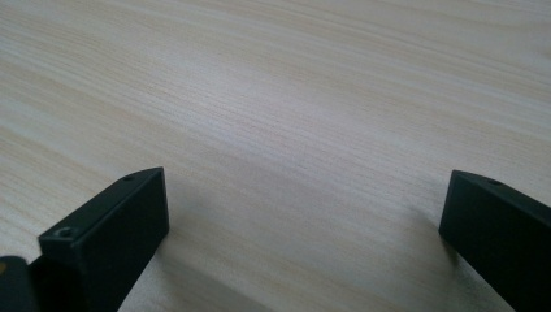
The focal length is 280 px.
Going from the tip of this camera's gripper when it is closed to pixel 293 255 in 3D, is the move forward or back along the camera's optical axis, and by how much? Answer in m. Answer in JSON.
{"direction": "back", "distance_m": 0.020}

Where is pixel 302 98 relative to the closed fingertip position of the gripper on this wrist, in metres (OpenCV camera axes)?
(0.003, -0.031, 0.009)

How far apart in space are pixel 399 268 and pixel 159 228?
2.97 inches

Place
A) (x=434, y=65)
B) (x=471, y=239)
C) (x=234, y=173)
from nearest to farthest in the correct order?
(x=471, y=239) → (x=234, y=173) → (x=434, y=65)

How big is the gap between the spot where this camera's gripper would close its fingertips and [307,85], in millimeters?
40

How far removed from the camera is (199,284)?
0.089 m

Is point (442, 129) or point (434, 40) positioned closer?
point (442, 129)

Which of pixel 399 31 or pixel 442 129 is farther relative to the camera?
pixel 399 31

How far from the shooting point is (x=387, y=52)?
133mm

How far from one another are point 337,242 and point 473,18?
0.453 feet

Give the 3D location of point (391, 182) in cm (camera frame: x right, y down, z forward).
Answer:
(4.3, 1.0, 10.4)

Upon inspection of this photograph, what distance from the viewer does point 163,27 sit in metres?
0.142

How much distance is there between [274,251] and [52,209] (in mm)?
80

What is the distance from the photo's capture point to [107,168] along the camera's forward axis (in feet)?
0.350

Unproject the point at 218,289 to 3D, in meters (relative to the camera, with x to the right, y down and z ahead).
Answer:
(-0.018, 0.042, 0.088)

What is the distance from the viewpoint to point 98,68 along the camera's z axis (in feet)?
0.425

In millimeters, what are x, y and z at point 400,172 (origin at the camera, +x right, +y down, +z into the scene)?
(47, 6, 106)

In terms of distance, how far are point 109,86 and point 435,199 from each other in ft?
0.462

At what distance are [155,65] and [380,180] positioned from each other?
110 millimetres

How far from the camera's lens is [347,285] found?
8.8 centimetres

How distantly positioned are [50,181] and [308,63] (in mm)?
115

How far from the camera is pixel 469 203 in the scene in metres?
0.070

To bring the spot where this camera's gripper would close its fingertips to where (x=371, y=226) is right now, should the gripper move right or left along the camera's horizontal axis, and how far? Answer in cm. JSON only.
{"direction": "right", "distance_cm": 2.4}

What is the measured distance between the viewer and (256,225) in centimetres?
9.7

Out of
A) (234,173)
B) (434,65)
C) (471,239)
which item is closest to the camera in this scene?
(471,239)

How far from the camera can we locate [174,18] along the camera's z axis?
0.475 ft
